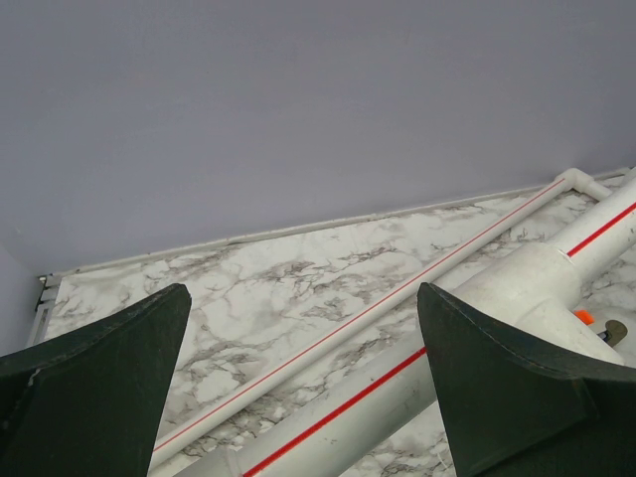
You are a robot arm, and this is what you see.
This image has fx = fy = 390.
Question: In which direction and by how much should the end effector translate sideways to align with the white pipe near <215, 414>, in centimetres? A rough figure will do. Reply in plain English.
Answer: The side offset from the fingertips to the white pipe near <215, 414> works out to 13 centimetres left.

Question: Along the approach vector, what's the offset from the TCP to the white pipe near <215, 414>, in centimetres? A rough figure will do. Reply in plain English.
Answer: Along the tool axis, the white pipe near <215, 414> sits beyond the tool tip by 6 centimetres.

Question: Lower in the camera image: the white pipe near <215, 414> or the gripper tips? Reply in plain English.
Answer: In the camera image, the white pipe near <215, 414> appears lower than the gripper tips.

